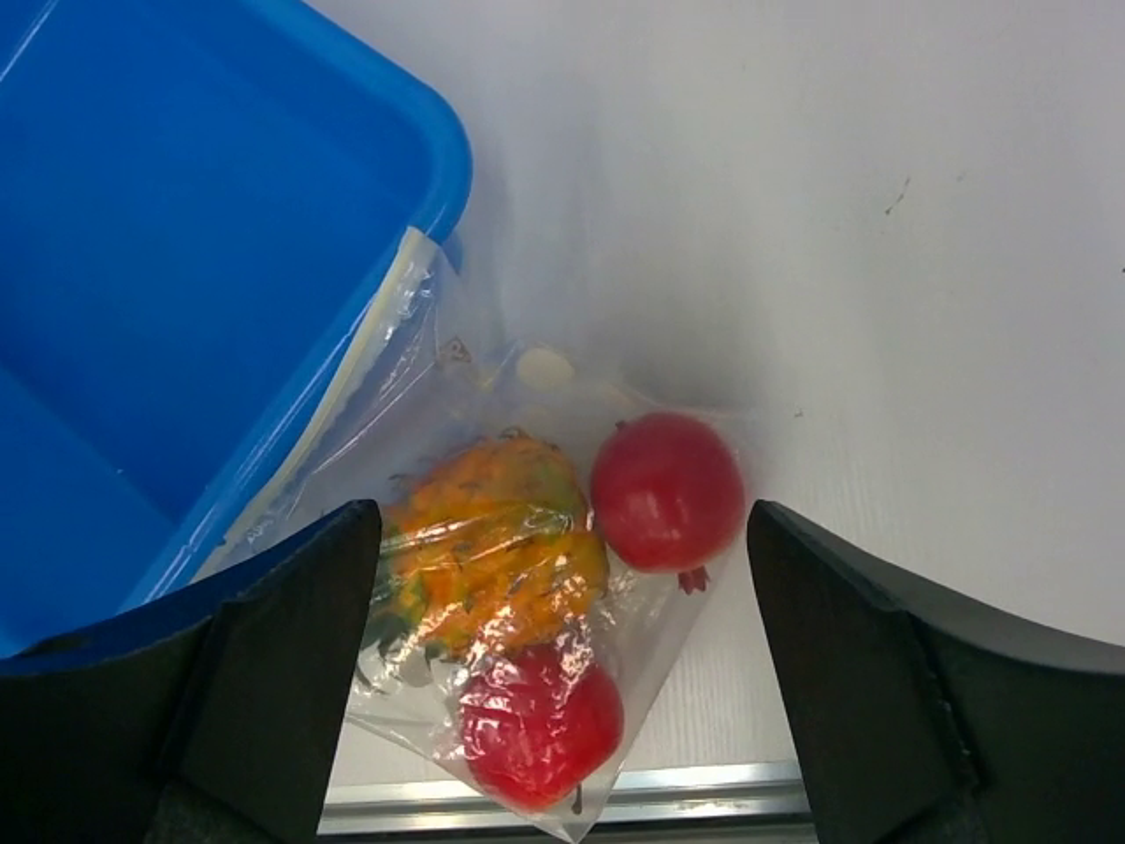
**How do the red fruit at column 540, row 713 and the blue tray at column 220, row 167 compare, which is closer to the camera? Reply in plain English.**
When the red fruit at column 540, row 713 and the blue tray at column 220, row 167 are compared by distance to the camera, the closer is the red fruit.

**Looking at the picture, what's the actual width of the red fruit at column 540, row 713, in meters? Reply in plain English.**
The estimated width of the red fruit at column 540, row 713 is 0.077 m.

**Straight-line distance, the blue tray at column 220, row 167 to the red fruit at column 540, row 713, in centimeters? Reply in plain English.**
The direct distance between the blue tray at column 220, row 167 and the red fruit at column 540, row 713 works out to 37.2 cm.

